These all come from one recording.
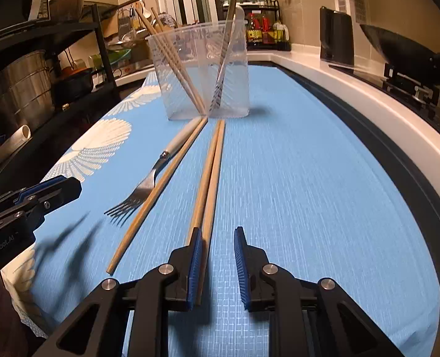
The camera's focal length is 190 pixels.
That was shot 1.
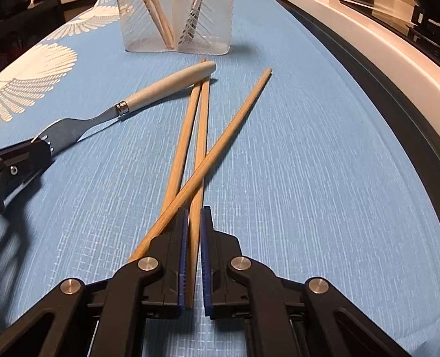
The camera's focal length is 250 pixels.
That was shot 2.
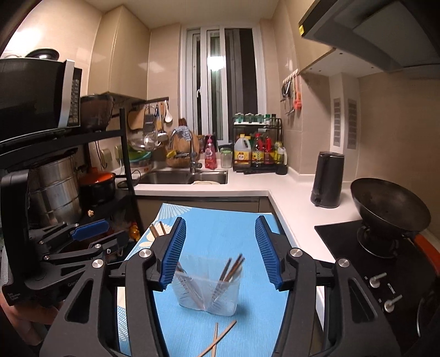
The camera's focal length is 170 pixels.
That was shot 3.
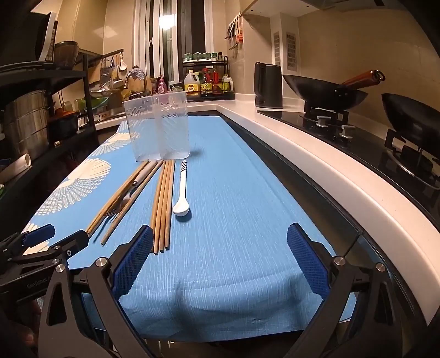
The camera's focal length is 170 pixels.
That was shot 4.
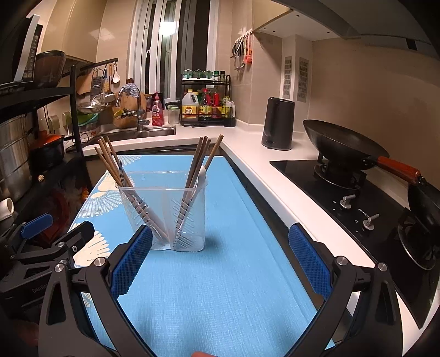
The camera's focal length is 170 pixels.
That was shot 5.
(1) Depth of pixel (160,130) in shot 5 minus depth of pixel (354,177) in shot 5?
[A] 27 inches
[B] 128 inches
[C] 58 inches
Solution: A
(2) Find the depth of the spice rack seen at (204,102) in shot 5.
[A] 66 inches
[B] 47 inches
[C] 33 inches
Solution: B
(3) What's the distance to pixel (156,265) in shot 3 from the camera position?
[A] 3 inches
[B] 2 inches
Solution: A
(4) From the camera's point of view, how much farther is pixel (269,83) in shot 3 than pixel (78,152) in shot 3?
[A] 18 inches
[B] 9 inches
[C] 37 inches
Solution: A
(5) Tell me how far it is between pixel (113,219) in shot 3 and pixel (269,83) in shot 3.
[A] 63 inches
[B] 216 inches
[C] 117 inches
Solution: A
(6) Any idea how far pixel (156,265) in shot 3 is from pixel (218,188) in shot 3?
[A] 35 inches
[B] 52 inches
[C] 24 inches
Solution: A
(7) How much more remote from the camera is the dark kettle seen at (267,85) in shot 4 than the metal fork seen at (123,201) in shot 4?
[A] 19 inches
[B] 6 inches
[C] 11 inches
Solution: A
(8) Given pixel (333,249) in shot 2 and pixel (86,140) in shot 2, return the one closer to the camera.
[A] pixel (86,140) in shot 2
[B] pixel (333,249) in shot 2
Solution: B
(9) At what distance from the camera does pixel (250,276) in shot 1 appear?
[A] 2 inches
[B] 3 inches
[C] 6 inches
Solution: B
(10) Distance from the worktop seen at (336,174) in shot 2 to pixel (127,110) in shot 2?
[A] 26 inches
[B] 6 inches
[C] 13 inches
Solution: B
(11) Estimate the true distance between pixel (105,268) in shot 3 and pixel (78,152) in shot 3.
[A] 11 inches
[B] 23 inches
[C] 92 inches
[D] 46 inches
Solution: D
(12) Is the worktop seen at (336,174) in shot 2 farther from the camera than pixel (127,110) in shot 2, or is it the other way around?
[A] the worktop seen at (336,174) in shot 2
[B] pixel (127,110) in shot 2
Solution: B
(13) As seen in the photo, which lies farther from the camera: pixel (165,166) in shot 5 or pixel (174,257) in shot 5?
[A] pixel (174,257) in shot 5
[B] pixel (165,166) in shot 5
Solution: B
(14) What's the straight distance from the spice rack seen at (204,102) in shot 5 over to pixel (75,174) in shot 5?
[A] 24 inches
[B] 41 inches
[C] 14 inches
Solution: B
